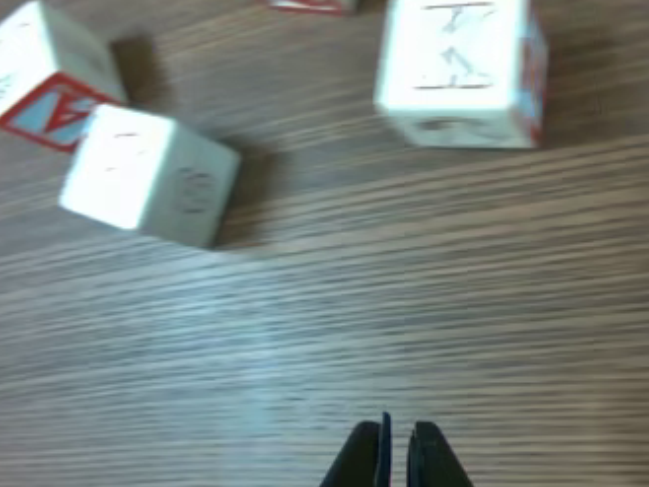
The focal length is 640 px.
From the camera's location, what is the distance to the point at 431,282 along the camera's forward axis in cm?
16.0

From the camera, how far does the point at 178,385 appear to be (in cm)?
19.0

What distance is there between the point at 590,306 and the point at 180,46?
0.15 meters

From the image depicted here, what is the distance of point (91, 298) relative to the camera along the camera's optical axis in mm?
212

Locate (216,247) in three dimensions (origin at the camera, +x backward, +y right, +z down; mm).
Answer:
(-193, -31, 1)

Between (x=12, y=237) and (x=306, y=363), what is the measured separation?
0.12 metres

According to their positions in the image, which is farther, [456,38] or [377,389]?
[377,389]

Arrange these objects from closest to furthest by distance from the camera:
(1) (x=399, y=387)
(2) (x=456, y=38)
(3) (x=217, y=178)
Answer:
(2) (x=456, y=38) → (1) (x=399, y=387) → (3) (x=217, y=178)

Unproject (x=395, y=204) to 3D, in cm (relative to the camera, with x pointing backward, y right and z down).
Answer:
(-16.9, 1.9, -1.0)

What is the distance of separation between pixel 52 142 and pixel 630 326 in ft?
0.61

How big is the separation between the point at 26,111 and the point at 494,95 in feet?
0.48

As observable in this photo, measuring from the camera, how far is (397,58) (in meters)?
0.14

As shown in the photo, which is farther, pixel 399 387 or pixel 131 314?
pixel 131 314

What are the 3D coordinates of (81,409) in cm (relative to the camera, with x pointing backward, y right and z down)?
(-20.6, -7.3, 5.0)

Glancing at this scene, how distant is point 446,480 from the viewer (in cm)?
7.2

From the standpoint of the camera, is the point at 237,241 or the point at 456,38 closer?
the point at 456,38

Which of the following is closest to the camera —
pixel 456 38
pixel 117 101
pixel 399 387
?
pixel 456 38

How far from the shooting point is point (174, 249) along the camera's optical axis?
0.657 ft

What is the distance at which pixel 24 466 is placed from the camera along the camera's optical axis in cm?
21.2

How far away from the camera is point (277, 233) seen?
184mm

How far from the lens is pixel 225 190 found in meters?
0.19

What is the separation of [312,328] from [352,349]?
0.01m

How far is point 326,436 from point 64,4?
0.19 meters
